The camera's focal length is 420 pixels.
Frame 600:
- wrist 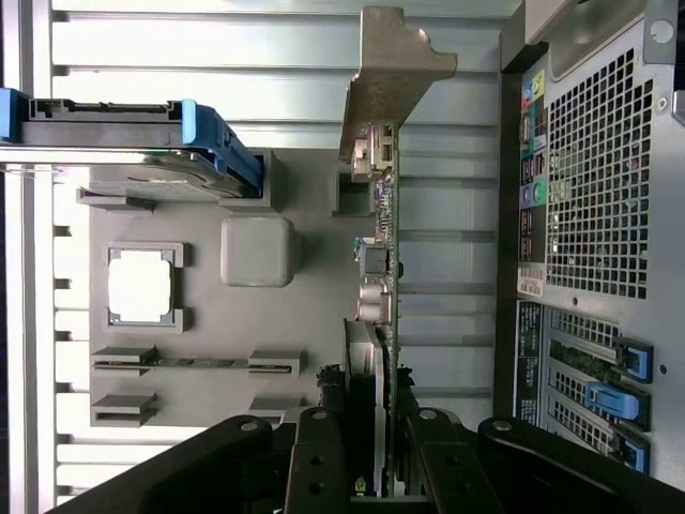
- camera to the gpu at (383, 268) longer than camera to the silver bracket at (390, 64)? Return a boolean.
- True
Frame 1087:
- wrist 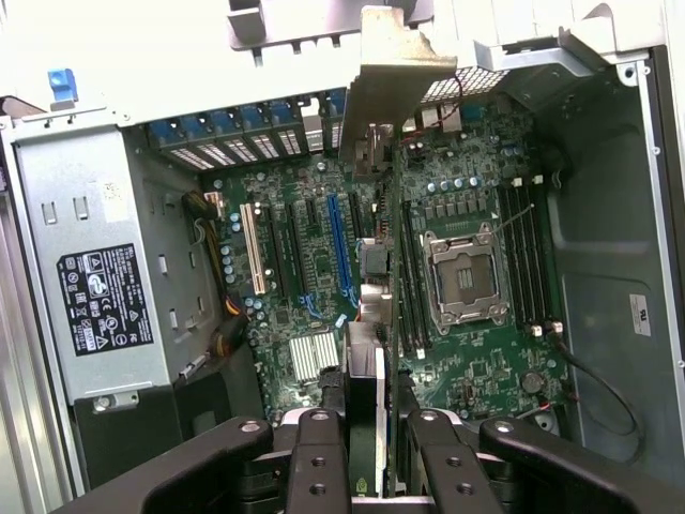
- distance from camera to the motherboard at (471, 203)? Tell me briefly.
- Its depth is about 40.3 cm.
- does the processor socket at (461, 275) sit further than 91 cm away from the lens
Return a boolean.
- False
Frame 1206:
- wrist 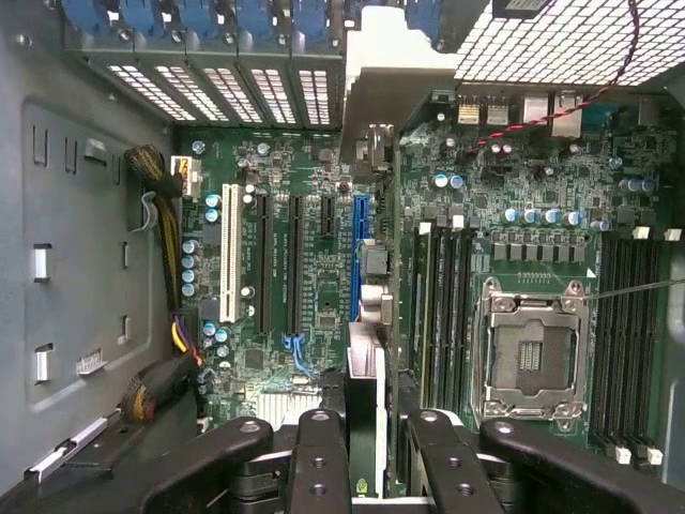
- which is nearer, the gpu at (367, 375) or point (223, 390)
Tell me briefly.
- The nearer one is the gpu at (367, 375).
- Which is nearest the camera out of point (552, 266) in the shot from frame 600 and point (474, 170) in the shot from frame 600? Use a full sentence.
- Point (552, 266) in the shot from frame 600 is nearer the lens.
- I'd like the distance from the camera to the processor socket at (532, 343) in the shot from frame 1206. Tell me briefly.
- Maybe 27.3 cm.
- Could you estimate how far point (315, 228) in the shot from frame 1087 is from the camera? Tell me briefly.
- 40.4 cm or so.
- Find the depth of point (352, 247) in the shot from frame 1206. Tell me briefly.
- Roughly 27.0 cm.
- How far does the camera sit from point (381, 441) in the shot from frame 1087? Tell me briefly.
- That's 12.0 cm.
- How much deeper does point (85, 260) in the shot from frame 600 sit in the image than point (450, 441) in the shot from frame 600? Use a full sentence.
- Point (85, 260) in the shot from frame 600 sits 22.2 cm further back.
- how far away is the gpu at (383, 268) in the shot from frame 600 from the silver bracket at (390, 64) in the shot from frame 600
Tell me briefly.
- Close to 6.8 cm.
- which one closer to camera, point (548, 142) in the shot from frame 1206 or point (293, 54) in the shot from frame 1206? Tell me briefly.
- Point (293, 54) in the shot from frame 1206 is closer.
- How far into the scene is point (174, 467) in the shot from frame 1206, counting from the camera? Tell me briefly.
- Around 8.5 cm.
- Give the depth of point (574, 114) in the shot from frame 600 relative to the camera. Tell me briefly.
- 23.1 cm or so.
